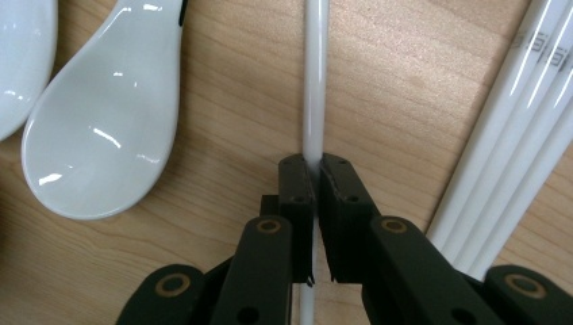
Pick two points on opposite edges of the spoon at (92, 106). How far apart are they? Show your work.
Actual size ≈ 4.2 cm
Edges: (36, 102), (176, 113)
Size in pixels = sqrt((176 - 36)^2 + (113 - 102)^2) = 140 px
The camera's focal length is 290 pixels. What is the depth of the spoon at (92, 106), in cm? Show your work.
Depth = focal length * actual size / size in pixels = 290 * 4.2 / 140 = 8.7 cm
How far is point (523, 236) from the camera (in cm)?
11.2
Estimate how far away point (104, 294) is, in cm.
12.8
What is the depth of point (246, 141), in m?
0.106
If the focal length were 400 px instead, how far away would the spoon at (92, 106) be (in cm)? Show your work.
Depth = focal length * actual size / size in pixels = 400 * 4.2 / 140 = 12.0 cm
